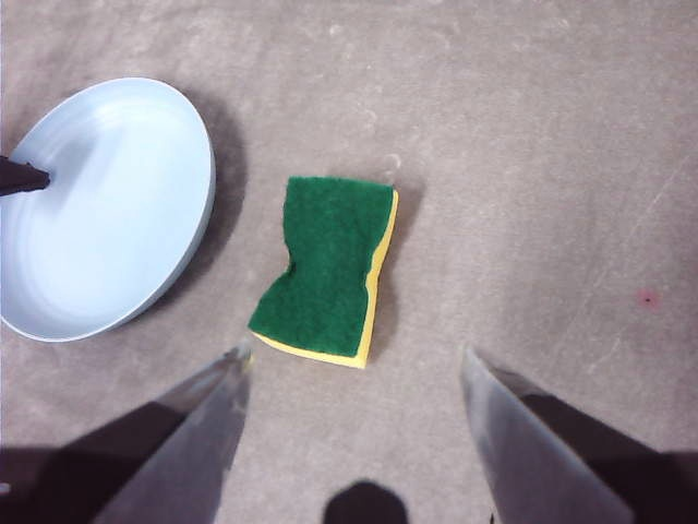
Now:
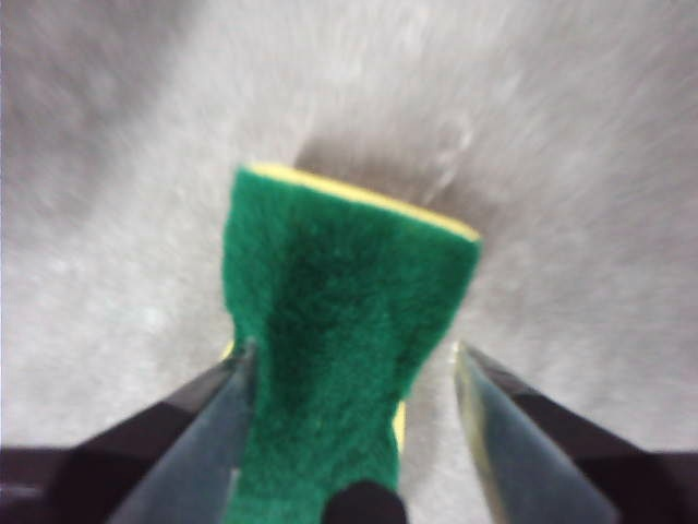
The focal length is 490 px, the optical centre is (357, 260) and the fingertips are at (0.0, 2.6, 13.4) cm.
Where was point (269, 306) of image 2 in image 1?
[302, 229]
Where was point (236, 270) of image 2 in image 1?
[288, 221]
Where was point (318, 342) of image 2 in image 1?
[324, 238]
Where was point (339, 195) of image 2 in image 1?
[331, 177]
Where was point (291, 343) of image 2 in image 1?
[312, 242]
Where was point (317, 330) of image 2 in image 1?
[323, 233]
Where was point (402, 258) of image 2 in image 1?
[359, 197]
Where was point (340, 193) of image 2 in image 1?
[331, 177]
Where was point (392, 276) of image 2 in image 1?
[355, 207]
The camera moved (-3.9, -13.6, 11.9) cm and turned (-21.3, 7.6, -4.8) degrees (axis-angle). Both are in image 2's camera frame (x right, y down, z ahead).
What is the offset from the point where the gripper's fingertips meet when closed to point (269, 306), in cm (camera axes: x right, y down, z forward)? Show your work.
In image 1: (302, 229)
Lens distortion: small
With the camera's turn undone = (302, 229) rotated by (21.3, -7.6, 4.8) degrees = (236, 20)
Shift in y = 20 - 306 = -286 px
Pixels from centre = 20 - 260 = -240 px
Depth = (focal length * move down - pixels from centre * move ahead) / shift = (490 * (-13.6) - (-240) * 11.9) / (-286) = (-6664 - (-2856)) / (-286) = -3808 / (-286) = 13.3 cm
Right of the camera = (x - centre x) * depth / focal length = (269 - 357) * 13.3 / 490 = -2.4 cm
Down from the camera = (y - centre y) * depth / focal length = (306 - 260) * 13.3 / 490 = 1.2 cm
From the fingertips = (right, down, depth) - fingertips = (-2.4, 1.2, 13.3) - (0.0, 2.6, 13.4) = (-2.4, -1.4, -0.1) cm
Would closing now pinch that exact spot? maybe
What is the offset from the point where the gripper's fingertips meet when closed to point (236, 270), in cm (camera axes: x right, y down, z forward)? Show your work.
In image 1: (288, 221)
Lens distortion: small
With the camera's turn undone = (288, 221) rotated by (21.3, -7.6, 4.8) degrees = (220, 8)
Shift in y = 8 - 270 = -262 px
Pixels from centre = 8 - 260 = -252 px
Depth = (focal length * move down - pixels from centre * move ahead) / shift = (490 * (-13.6) - (-252) * 11.9) / (-262) = (-6664 - (-2998.8)) / (-262) = -3665.2 / (-262) = 14.0 cm
Right of the camera = (x - centre x) * depth / focal length = (236 - 357) * 14.0 / 490 = -3.5 cm
Down from the camera = (y - centre y) * depth / focal length = (270 - 260) * 14.0 / 490 = 0.3 cm
From the fingertips = (right, down, depth) - fingertips = (-3.5, 0.3, 14.0) - (0.0, 2.6, 13.4) = (-3.5, -2.3, 0.6) cm
Would closing now pinch that exact spot? no
